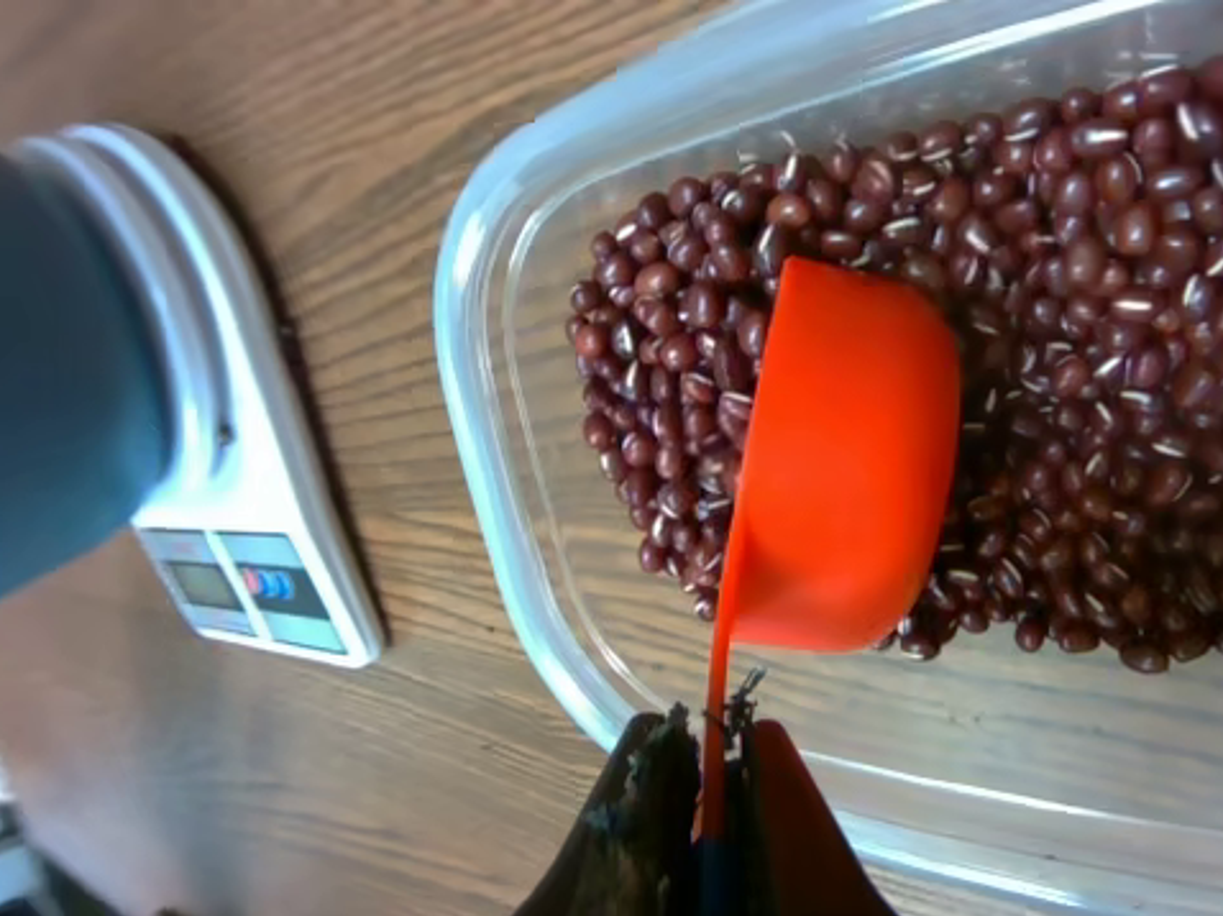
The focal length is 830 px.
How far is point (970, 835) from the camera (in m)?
0.204
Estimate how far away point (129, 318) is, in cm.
27.0
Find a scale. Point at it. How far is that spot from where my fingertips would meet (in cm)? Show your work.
Where the fingertips would meet: pixel (730, 761), depth ≈ 9.5 cm
Scale: pixel (241, 536), depth ≈ 33.1 cm
Forward = object depth - fingertip depth = 33.1 - 9.5 = 23.6 cm
Right of the fingertips ≈ -19.7 cm
Down from the fingertips ≈ -0.3 cm
Total distance = sqrt(forward^2 + right^2 + down^2) = sqrt(23.6^2 + (-19.7)^2 + (-0.3)^2) = 30.7 cm
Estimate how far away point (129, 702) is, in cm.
55.9
